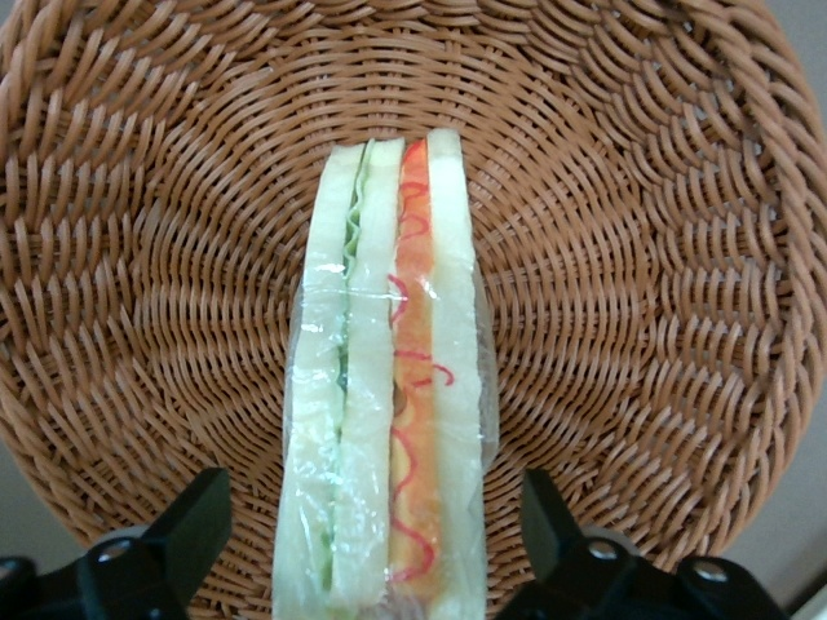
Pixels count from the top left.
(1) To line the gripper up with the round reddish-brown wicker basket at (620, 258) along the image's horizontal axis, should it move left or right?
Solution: Right.
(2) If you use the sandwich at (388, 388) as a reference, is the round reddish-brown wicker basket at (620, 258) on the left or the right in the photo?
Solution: Right.
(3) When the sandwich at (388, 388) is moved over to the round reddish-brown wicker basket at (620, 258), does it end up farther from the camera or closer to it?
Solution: Farther.
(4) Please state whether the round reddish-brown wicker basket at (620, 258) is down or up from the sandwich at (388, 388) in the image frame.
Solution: Up.
